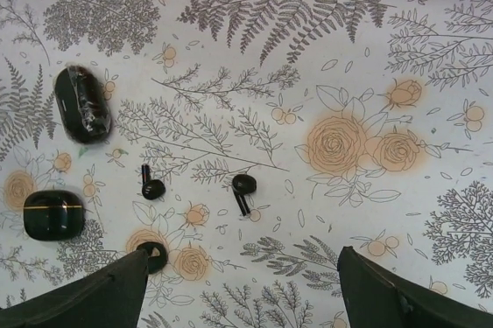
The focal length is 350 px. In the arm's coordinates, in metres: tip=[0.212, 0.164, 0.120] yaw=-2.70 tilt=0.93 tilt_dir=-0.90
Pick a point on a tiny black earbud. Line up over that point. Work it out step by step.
Tiny black earbud: at (244, 184)
Spot straight below the gripper: (287, 243)
Error right in the image ≈ -0.029 m
Error up in the image ≈ 0.044 m
Image right, in the arm's axes = (cos(yaw), sin(yaw)) = (cos(-2.70), sin(-2.70)) = (-0.904, -0.427)
Image up, in the arm's axes = (-sin(yaw), cos(yaw)) = (0.427, -0.904)
Move = error right × image right + error up × image up = -0.029 × (-0.904, -0.427) + 0.044 × (0.427, -0.904) = (0.045, -0.027) m
Target = tip + move = (0.212, 0.164) + (0.045, -0.027) = (0.257, 0.137) m
Distance to move = √(0.045² + (-0.027)²) = 0.052 m
Already lined up (within 0.02 m)? 0.052 ≥ 0.02, so no
